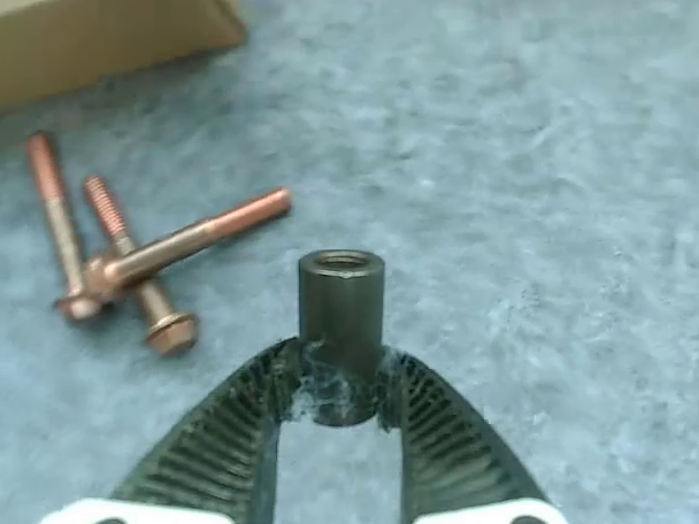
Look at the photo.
Camera-to-point at <299, 13> range?
[A] 11 centimeters
[B] 19 centimeters
Answer: B
Camera-to-point at <118, 471> range?
[A] 37 centimeters
[B] 10 centimeters
[C] 5 centimeters
[D] 20 centimeters
Answer: D
What's the range from the camera to the point at <527, 33>?
[A] 37 centimeters
[B] 18 centimeters
Answer: B
